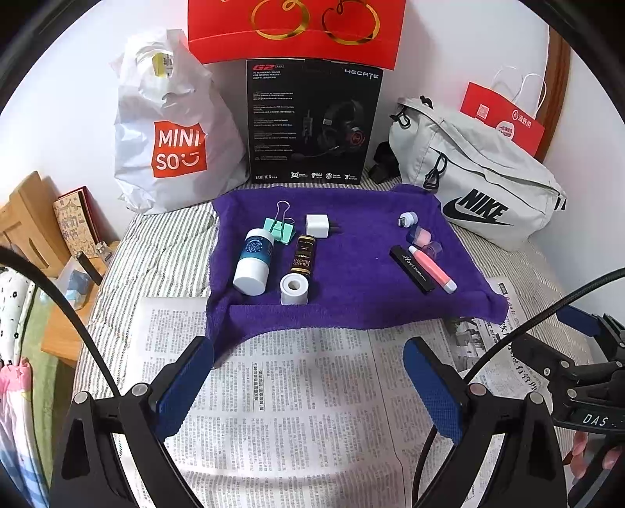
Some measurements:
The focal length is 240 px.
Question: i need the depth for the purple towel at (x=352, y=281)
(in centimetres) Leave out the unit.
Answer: 28.6

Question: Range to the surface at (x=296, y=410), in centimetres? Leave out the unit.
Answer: 19.3

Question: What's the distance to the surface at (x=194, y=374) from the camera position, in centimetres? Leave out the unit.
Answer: 8.6

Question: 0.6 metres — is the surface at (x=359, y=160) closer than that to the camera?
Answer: yes

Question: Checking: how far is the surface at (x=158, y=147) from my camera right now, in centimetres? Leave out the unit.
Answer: 26.1

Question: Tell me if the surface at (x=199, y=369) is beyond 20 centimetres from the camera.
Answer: no

